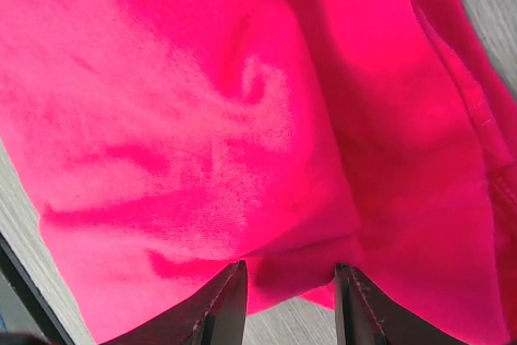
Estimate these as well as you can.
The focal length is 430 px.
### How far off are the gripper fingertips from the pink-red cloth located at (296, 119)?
5.3 cm

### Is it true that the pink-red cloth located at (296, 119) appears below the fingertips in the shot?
no

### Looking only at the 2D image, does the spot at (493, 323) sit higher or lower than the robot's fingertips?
lower

